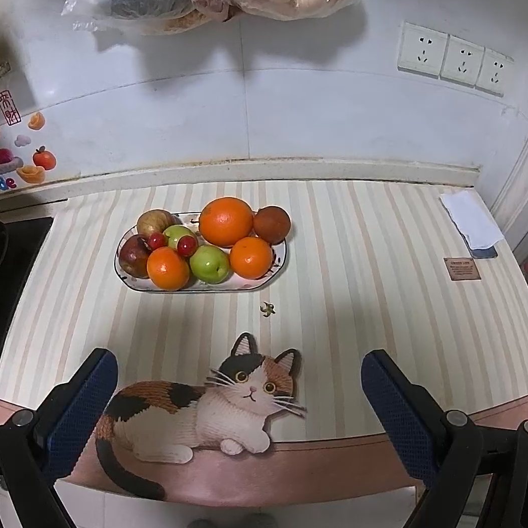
How wide is the green apple at 210,262 from the gripper's point of view? Answer in a sentence.
My estimate is 5.6 cm.
gripper aperture needed for the large orange at 228,219? Answer in a sentence.
It measures about 8.3 cm.
How far is the green apple at 210,262 from the fruit plate at 233,282? Tell me briefly.
5.3 cm or so.
Distance of the large orange at 228,219 from the lens? Answer in a sentence.
I'd estimate 45.3 cm.
